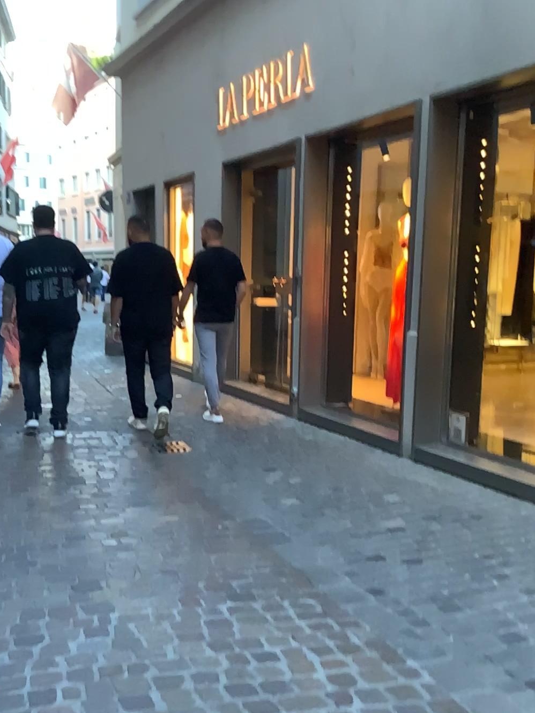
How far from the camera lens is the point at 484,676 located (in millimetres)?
2753

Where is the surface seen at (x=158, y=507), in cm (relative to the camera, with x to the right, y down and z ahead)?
(-58, 81, 453)

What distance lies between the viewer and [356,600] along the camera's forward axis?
3.37 metres

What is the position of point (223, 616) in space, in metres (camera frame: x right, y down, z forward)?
(-0.16, 0.97, 3.16)

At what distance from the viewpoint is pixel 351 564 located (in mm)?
3802

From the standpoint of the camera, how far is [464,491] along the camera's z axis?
4686 mm

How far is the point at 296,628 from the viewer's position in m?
3.08

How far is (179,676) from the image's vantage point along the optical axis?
2.64 m

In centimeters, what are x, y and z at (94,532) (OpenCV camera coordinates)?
(-84, 85, 409)

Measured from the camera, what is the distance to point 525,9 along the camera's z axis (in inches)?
184

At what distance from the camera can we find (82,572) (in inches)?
139

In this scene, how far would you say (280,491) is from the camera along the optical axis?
487 cm
